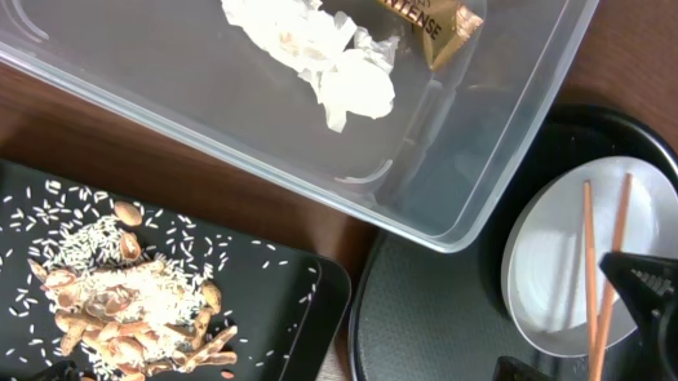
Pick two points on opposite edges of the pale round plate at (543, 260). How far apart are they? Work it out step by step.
Physical span ≈ 18.1 cm
Edge pixels: (516, 322), (659, 170)
Apparent span = √((659 − 516)² + (322 − 170)²) = 209 px
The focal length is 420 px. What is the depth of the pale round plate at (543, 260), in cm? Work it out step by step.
Distance = focal length × physical span ÷ apparent span = 420 × 18.1 ÷ 209 = 36.4 cm
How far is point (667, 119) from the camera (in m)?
0.382
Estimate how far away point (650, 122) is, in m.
0.379
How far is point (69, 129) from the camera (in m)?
0.276
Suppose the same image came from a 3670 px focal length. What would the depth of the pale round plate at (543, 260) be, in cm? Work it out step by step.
Distance = focal length × physical span ÷ apparent span = 3670 × 18.1 ÷ 209 = 317.8 cm
